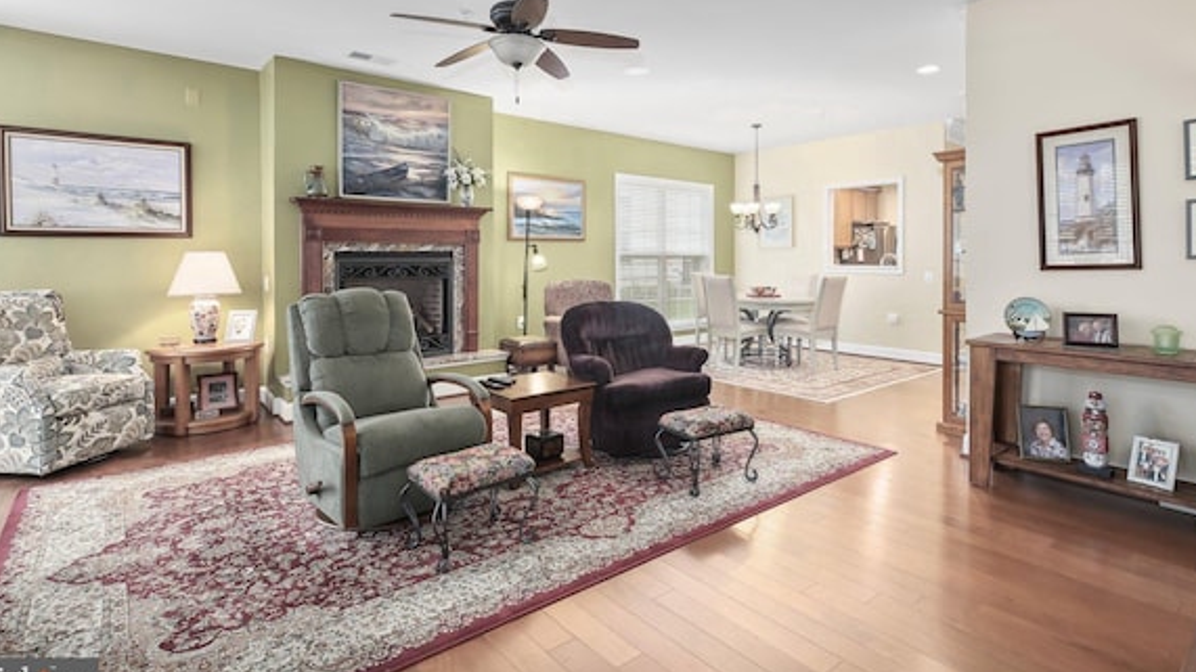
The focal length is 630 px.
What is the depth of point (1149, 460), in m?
3.033
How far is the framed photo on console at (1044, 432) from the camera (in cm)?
340.6
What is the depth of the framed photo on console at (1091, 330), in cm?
326.6
